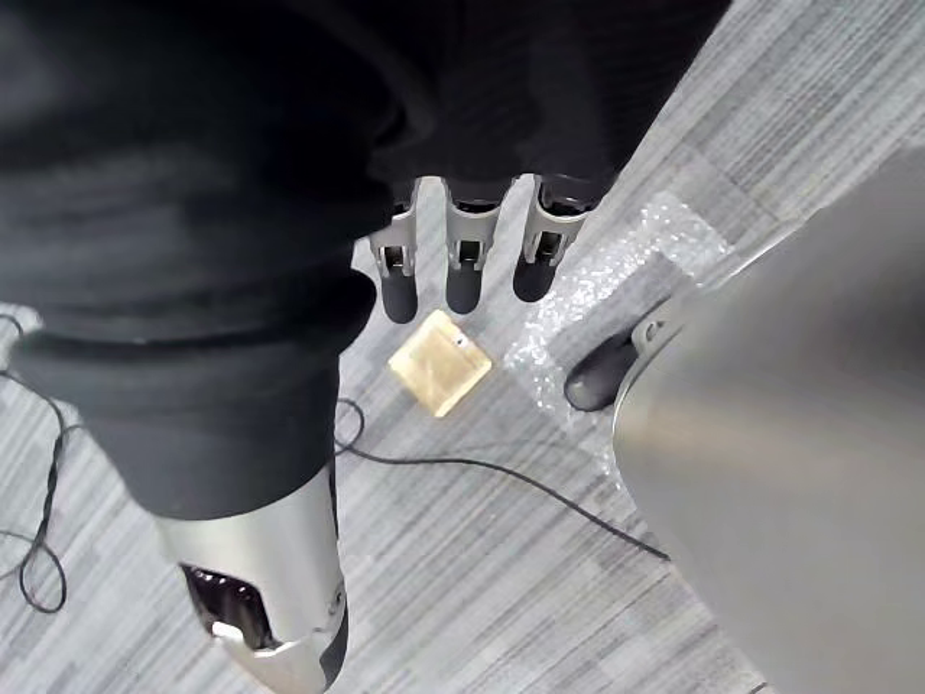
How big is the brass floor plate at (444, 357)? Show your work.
Real size ≈ 11.3 cm
Edge pixels: (410, 392), (466, 336)
Apparent size = √((466 − 410)² + (392 − 336)²) = 79 px
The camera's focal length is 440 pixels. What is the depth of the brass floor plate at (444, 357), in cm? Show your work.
Depth = focal length × real size / apparent size = 440 × 11.3 / 79 = 62.9 cm
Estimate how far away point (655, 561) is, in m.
0.562
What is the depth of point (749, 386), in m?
0.144
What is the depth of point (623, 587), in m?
0.571
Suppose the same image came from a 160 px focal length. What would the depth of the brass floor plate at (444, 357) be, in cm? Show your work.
Depth = focal length × real size / apparent size = 160 × 11.3 / 79 = 22.9 cm
